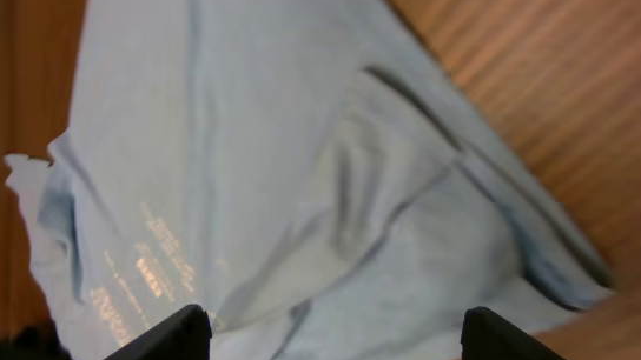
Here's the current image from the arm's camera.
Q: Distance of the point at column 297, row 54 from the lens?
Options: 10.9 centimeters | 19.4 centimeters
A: 19.4 centimeters
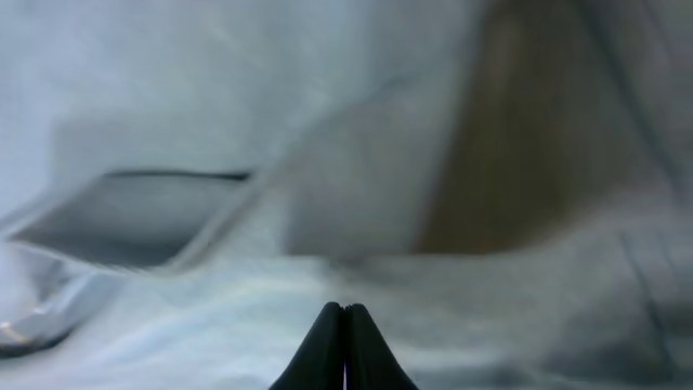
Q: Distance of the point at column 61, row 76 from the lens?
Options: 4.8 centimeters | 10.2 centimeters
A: 10.2 centimeters
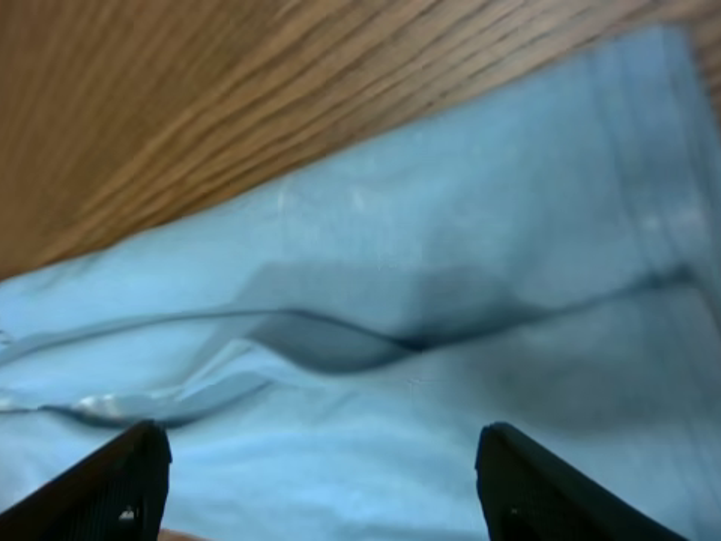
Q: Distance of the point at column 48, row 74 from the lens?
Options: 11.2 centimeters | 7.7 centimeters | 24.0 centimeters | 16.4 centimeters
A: 24.0 centimeters
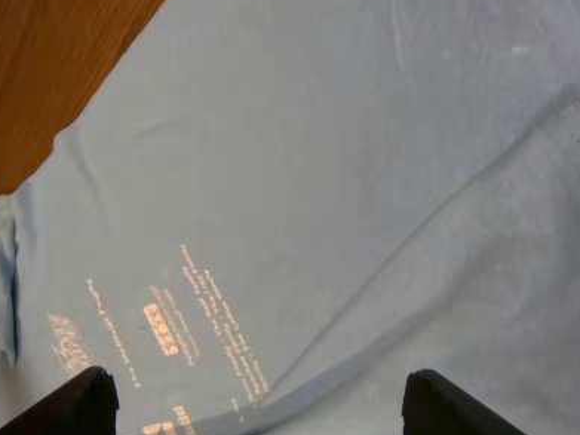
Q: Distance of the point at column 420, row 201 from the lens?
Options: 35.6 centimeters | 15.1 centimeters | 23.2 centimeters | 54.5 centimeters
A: 23.2 centimeters
